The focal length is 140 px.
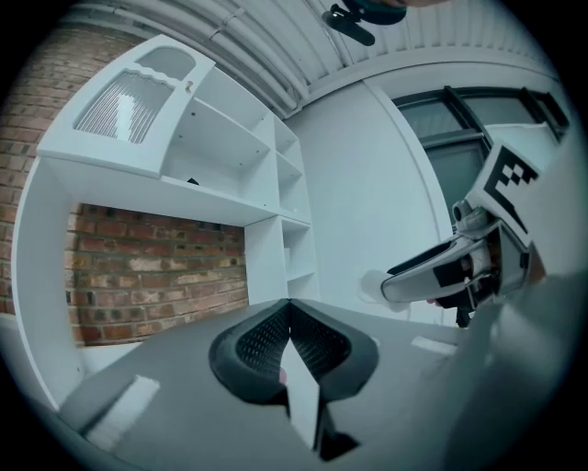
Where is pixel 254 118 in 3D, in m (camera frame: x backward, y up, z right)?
(-0.663, 0.676, -0.224)

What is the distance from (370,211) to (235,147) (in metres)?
0.89

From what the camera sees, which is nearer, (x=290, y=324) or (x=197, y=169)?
(x=290, y=324)

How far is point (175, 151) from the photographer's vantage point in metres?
0.43

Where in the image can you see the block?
(371, 285)

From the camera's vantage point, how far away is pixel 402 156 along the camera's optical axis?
30.07 inches

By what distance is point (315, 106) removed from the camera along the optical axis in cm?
122.6

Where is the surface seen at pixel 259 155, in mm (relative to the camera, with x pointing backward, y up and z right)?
(-609, 377, -157)

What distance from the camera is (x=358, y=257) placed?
2.892ft

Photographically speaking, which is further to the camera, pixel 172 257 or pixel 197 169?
pixel 197 169

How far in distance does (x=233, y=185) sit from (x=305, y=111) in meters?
1.38

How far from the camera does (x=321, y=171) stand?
1.11m

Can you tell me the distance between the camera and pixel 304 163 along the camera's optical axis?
1213 mm

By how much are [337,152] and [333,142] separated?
12.5 centimetres

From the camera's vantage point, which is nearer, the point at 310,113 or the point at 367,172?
the point at 367,172

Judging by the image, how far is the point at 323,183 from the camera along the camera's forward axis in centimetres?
108.4

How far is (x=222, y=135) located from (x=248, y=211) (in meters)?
0.34

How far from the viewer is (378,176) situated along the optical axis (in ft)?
2.82
